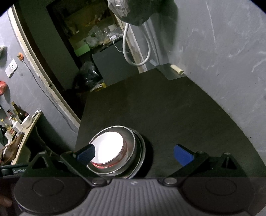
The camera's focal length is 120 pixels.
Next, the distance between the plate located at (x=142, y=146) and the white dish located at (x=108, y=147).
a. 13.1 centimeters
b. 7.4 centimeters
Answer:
b. 7.4 centimeters
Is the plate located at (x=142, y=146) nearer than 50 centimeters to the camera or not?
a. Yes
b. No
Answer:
a. Yes
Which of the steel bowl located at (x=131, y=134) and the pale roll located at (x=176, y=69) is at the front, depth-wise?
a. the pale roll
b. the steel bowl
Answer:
b. the steel bowl
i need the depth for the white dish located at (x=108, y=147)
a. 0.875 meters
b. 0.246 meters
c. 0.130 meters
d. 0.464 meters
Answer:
b. 0.246 meters
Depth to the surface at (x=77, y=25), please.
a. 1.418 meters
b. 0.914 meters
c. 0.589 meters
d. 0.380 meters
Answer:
a. 1.418 meters
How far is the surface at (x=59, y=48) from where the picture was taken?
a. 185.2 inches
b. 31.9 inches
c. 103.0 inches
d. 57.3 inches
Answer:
d. 57.3 inches
